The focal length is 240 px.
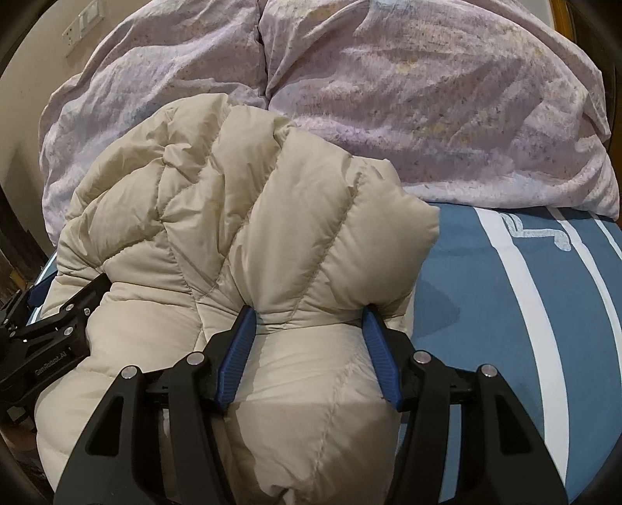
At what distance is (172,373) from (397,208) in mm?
99

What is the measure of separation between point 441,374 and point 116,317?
150 millimetres

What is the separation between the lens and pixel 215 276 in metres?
0.11

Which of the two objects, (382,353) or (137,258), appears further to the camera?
(137,258)

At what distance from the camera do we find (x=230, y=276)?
0.11 metres

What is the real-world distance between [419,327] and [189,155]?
0.16m

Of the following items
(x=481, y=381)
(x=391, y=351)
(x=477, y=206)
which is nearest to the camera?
(x=481, y=381)

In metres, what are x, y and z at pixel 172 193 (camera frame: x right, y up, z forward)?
(-0.067, 0.029, 0.100)

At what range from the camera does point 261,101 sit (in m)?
0.24

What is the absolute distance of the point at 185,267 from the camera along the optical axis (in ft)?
0.34

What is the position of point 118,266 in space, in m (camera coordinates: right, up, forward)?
(-0.110, -0.008, 0.105)

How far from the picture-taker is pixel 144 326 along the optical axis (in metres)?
0.09

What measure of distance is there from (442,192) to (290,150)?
0.18 meters

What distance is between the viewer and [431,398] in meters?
0.05

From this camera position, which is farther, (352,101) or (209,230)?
(352,101)

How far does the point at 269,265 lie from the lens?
0.324ft

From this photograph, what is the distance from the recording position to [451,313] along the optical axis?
13.4cm
